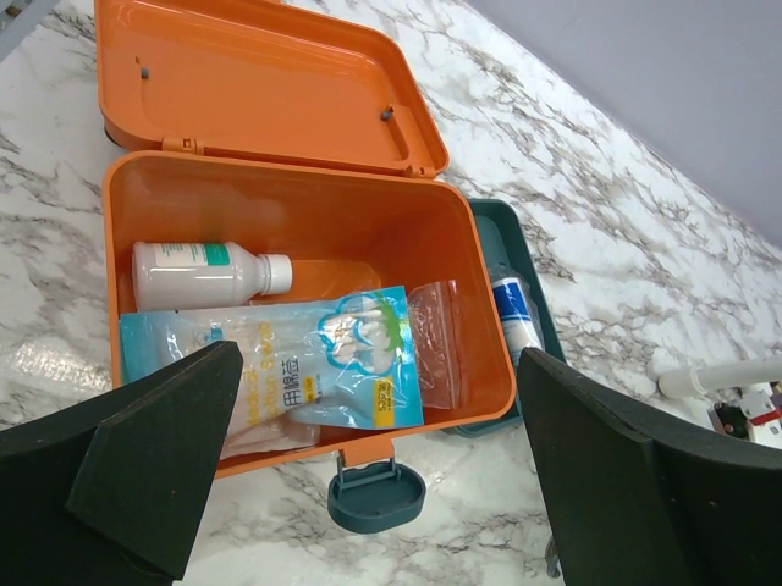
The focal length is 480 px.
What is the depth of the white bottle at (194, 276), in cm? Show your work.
Real size ≈ 10.0 cm
Edge pixels: (133, 277), (292, 275)
Apparent size = √((292 − 133)² + (277 − 275)²) = 159 px
Depth = focal length × real size / apparent size = 480 × 10.0 / 159 = 30.2 cm
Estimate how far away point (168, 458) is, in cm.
10.3
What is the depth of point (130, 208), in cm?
25.6
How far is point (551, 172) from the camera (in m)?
0.61
